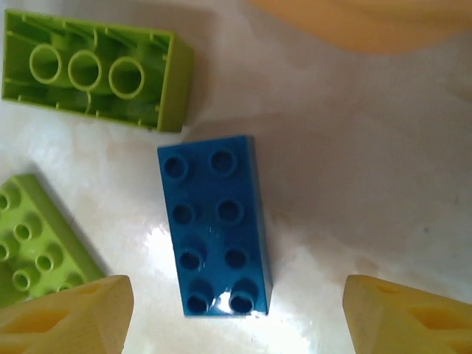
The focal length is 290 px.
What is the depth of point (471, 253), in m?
0.10
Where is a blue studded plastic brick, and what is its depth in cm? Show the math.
Location: (210, 184)
Edges: (204, 141), (228, 315)
Span in pixels = √((228 - 204)² + (315 - 141)²) = 176 px
Actual span ≈ 6.1 cm
Distance = focal length · actual span / span in pixels = 290 · 6.1 / 176 = 10.1 cm
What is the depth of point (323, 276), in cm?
11.3
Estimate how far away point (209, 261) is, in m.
0.10
